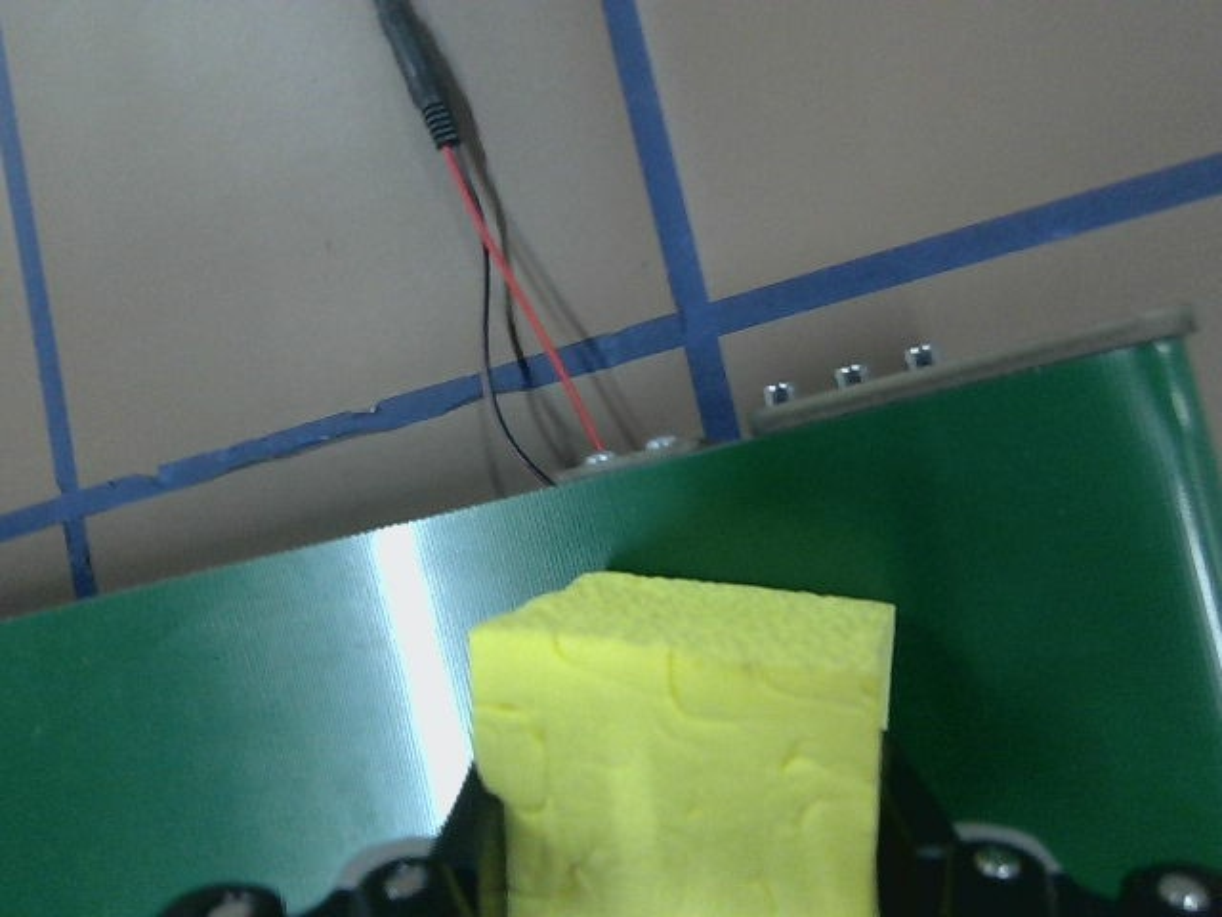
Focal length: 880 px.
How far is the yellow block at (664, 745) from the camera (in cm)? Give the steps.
Actual size ~ 6.0 cm
Opposite edges: (476, 745), (879, 745)
Size in pixels = 879 - 476 = 403 px
Depth = focal length * actual size / size in pixels = 880 * 6.0 / 403 = 13.1 cm
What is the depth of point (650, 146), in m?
0.26
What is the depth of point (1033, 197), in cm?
22.6
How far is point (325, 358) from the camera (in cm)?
28.9
